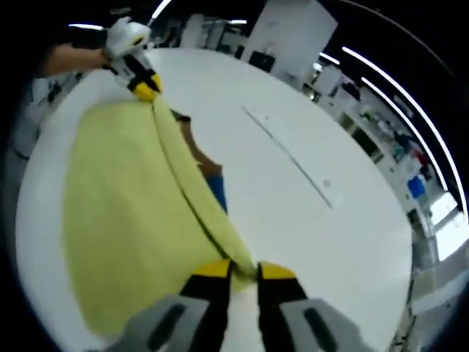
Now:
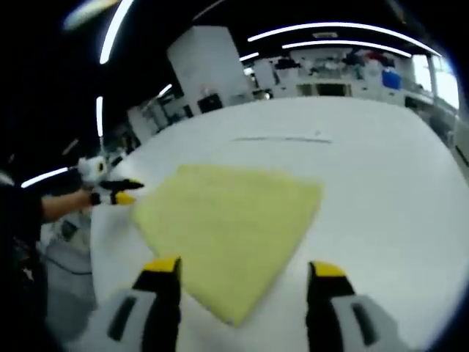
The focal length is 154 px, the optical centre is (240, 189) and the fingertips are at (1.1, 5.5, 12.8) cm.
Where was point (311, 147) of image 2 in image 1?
[311, 194]
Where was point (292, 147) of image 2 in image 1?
[290, 175]
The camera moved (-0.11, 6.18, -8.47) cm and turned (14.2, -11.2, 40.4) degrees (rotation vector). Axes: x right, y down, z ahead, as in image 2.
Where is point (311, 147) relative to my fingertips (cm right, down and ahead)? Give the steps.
Same point in image 1: (311, 194)
Lens distortion: too large to triangulate
Estimated depth ≈ 29.4 cm
Right of the camera ≈ 15.1 cm
Down from the camera ≈ -9.1 cm
Offset = (right, down, depth) - fingertips = (15.1, -9.1, 29.4) - (1.1, 5.5, 12.8) = (14.0, -14.6, 16.6) cm
Between the fingers? no
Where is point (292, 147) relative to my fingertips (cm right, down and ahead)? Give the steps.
Same point in image 1: (290, 175)
Lens distortion: too large to triangulate
Estimated depth ≈ 32.0 cm
Right of the camera ≈ 11.3 cm
Down from the camera ≈ -9.5 cm
Offset = (right, down, depth) - fingertips = (11.3, -9.5, 32.0) - (1.1, 5.5, 12.8) = (10.2, -15.0, 19.2) cm
Between the fingers? no
